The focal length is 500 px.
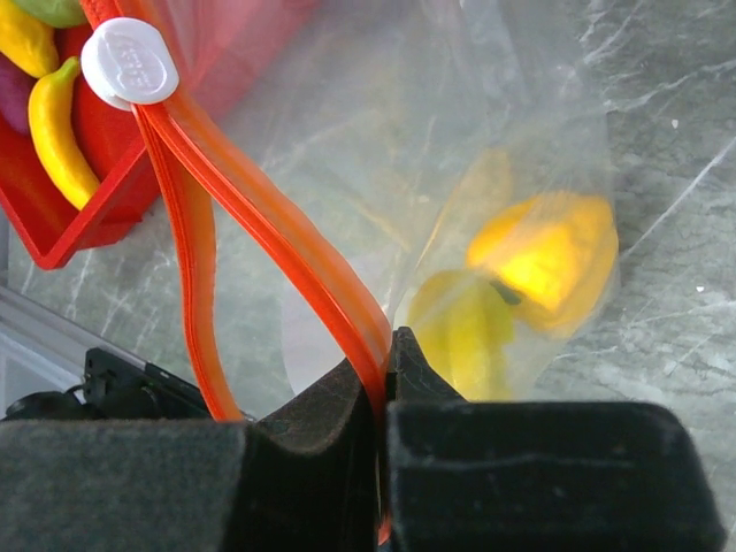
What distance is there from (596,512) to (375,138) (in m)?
0.387

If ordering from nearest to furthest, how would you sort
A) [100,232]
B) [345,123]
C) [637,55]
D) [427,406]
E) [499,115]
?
[427,406] → [637,55] → [499,115] → [345,123] → [100,232]

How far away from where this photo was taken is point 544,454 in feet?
0.103

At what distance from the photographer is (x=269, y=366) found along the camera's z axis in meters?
0.483

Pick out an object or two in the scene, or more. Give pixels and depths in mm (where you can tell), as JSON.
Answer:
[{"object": "thin red-orange zipper strip", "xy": [259, 207], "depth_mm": 101}, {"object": "clear floppy plastic zip-top bag", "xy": [419, 138]}]

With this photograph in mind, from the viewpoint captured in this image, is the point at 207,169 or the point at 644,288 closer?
the point at 207,169

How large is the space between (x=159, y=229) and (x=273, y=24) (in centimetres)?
23.2

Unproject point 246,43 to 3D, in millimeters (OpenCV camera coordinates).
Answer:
(-101, -196, 426)

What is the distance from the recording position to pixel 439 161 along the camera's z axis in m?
0.375

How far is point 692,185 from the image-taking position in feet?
0.985

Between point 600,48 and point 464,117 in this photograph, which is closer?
point 600,48

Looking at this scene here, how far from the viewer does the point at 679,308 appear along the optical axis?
315 mm

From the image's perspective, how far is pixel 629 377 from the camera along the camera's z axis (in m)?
0.336

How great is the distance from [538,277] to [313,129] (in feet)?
0.782

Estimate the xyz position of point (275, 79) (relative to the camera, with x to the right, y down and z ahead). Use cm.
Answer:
(-7.8, -16.7, 43.0)

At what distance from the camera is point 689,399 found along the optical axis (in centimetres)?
32.0

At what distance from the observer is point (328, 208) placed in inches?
16.77

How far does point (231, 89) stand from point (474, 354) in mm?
323
